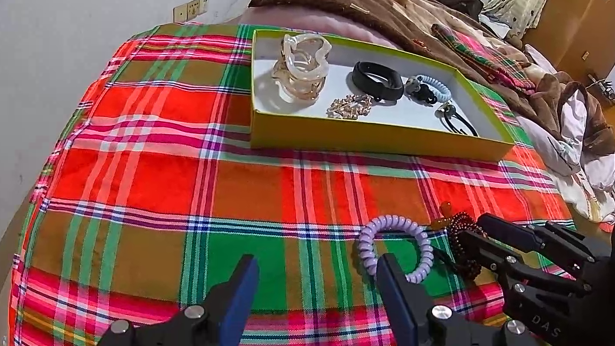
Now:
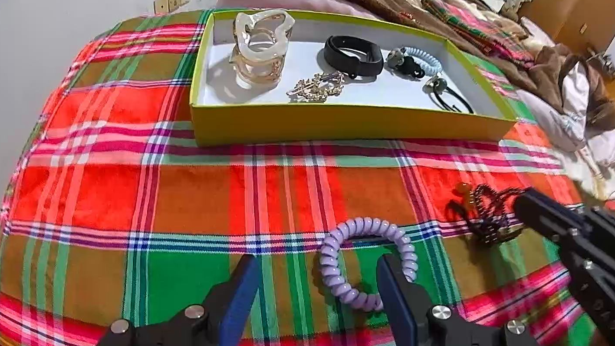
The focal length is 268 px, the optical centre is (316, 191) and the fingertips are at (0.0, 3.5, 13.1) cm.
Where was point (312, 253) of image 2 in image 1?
[351, 241]
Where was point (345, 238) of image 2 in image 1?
[377, 230]
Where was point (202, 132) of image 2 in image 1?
[259, 135]
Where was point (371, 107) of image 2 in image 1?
[393, 127]
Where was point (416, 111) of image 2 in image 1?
[430, 132]
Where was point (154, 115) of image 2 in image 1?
[206, 116]
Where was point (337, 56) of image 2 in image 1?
[364, 80]
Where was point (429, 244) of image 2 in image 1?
[440, 241]
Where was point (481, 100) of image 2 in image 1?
[484, 124]
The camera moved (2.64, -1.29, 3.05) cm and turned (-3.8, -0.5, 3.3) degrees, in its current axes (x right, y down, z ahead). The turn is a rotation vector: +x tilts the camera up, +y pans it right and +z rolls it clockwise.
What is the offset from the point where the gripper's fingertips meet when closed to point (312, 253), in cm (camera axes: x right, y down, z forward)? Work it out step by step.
Same point in image 1: (351, 241)
Lens distortion: small
Corrected for the turn = (351, 241) rotated by (3.8, 0.5, -3.3) degrees = (355, 221)
Parallax in x = 355 - 312 = 43 px
Pixels from centre = 355 - 316 = 39 px
Depth = (focal length * move right - pixels from centre * move ahead) / parallax = (268 * 2.64 - 39 * 3.05) / 43 = (707.52 - 118.95) / 43 = 588.57 / 43 = 13.7 cm
Right of the camera = (x - centre x) * depth / focal length = (312 - 316) * 13.7 / 268 = -0.2 cm
Down from the camera = (y - centre y) * depth / focal length = (253 - 191) * 13.7 / 268 = 3.2 cm
Offset = (right, down, depth) - fingertips = (-0.2, 3.2, 13.7) - (0.0, 3.5, 13.1) = (-0.2, -0.3, 0.6) cm
Between the fingers? maybe
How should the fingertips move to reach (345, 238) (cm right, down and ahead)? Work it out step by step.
Same point in image 1: (377, 230)
Lens distortion: small
Corrected for the turn = (377, 230) rotated by (3.8, 0.5, -3.3) degrees = (381, 208)
Parallax in x = 381 - 345 = 36 px
Pixels from centre = 381 - 316 = 65 px
Depth = (focal length * move right - pixels from centre * move ahead) / parallax = (268 * 2.64 - 65 * 3.05) / 36 = (707.52 - 198.25) / 36 = 509.27 / 36 = 14.1 cm
Right of the camera = (x - centre x) * depth / focal length = (345 - 316) * 14.1 / 268 = 1.5 cm
Down from the camera = (y - centre y) * depth / focal length = (238 - 191) * 14.1 / 268 = 2.5 cm
Offset = (right, down, depth) - fingertips = (1.5, 2.5, 14.1) - (0.0, 3.5, 13.1) = (1.5, -1.0, 1.0) cm
Between the fingers? maybe
